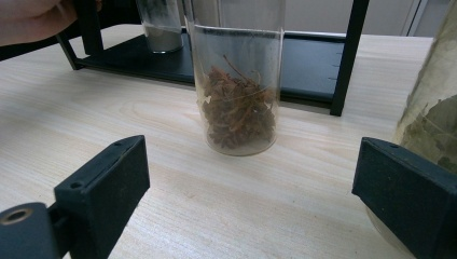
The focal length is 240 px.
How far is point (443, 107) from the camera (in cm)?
8.7
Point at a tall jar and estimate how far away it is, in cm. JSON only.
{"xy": [235, 27], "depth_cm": 13.6}
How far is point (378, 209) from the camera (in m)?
0.082
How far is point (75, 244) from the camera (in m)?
0.061
